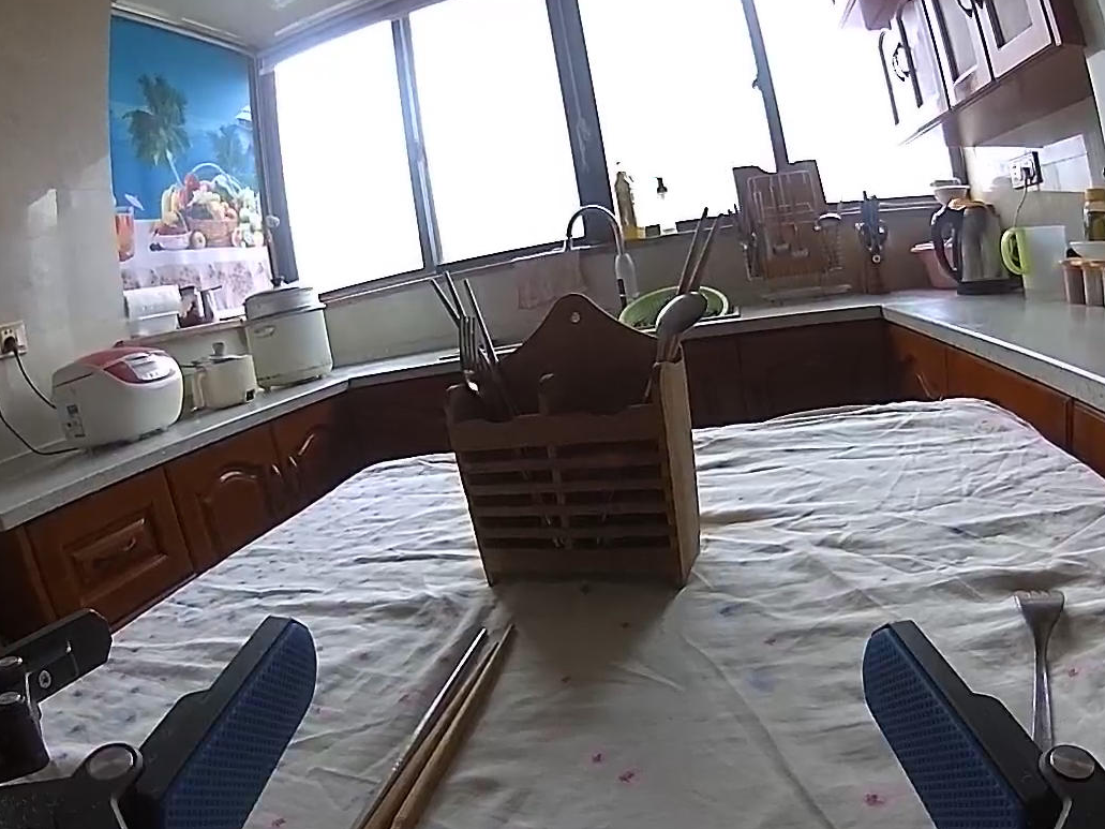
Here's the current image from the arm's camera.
Do you know how wide the slatted wooden utensil holder seen at (585, 486) is? No need to be exact. The slatted wooden utensil holder seen at (585, 486): about 15 centimetres.
I want to know how far the slatted wooden utensil holder seen at (585, 486) is from the camera. No need to be exact. Looks like 41 centimetres.
What distance separates the fork seen at (1039, 606) from the slatted wooden utensil holder seen at (585, 486)? No need to be exact. Estimated: 27 centimetres.
